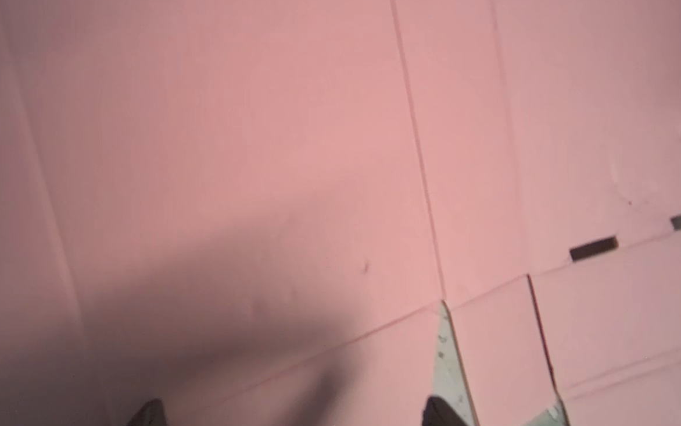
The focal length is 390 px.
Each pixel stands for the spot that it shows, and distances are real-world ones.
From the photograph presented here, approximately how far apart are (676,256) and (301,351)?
0.521ft

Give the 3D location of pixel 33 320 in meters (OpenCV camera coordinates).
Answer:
(-0.073, 0.024, 0.086)

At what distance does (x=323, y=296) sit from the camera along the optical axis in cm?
11.7

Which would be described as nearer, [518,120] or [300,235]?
[300,235]

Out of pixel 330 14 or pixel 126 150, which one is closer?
pixel 126 150

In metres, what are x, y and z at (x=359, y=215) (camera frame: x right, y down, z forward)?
(0.005, 0.001, 0.121)

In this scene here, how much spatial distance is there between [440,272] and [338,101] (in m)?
0.061

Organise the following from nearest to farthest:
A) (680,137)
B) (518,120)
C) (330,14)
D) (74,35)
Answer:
1. (74,35)
2. (330,14)
3. (518,120)
4. (680,137)

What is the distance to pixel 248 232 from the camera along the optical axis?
0.107 metres

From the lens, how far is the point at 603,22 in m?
0.152

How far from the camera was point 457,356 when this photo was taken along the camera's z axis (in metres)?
0.138

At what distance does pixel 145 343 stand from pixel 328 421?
0.185 ft

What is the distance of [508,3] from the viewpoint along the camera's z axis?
138 millimetres

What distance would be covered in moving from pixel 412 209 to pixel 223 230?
60mm

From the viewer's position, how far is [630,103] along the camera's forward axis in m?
0.160

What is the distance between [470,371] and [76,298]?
0.400 ft

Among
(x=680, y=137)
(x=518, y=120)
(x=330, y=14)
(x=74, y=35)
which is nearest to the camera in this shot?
(x=74, y=35)

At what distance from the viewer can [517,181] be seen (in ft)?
0.477

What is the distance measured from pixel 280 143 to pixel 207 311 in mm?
47

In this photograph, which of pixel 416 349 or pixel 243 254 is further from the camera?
pixel 416 349

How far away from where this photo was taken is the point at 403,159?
0.413 ft

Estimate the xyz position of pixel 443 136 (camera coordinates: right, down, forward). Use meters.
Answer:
(0.032, -0.023, 0.131)

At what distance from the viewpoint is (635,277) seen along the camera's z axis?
0.170 meters
